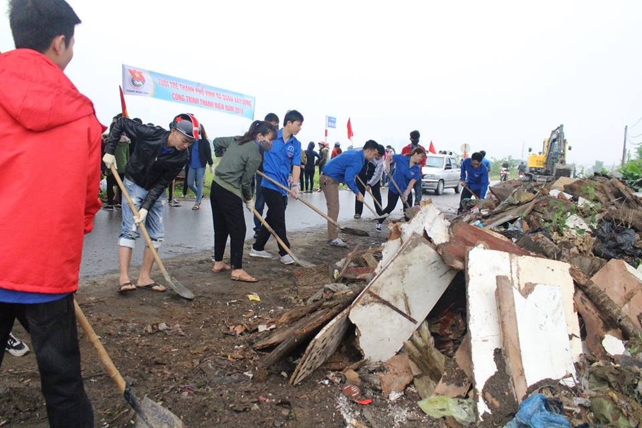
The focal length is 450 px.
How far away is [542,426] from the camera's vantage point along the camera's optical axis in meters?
2.27

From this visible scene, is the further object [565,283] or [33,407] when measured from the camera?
[565,283]

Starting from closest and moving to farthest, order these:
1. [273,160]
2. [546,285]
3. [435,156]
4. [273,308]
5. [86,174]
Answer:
[86,174] → [546,285] → [273,308] → [273,160] → [435,156]

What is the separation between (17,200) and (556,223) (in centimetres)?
557

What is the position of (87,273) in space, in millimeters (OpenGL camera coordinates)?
(-2387, -613, -4625)

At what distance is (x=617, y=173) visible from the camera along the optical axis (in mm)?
13062

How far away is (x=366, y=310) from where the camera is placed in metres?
3.05

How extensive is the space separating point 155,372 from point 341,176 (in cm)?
512

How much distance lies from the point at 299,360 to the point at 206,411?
0.73m

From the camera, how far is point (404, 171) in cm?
957

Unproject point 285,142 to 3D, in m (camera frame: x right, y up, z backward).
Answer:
(-0.48, 0.95, -6.03)

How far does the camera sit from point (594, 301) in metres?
3.24

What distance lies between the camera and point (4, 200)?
152 cm

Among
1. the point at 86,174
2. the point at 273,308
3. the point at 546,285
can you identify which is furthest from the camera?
the point at 273,308

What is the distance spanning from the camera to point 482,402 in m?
2.51

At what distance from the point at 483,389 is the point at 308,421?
39.4 inches

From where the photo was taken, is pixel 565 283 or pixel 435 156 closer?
pixel 565 283

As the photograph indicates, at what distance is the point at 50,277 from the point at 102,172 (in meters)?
7.78

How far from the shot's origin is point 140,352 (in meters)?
3.08

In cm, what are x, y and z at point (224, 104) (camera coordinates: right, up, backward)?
(-316, 358, -1477)

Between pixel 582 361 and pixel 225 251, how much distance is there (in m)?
4.50

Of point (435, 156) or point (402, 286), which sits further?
point (435, 156)

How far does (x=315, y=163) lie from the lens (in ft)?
56.0
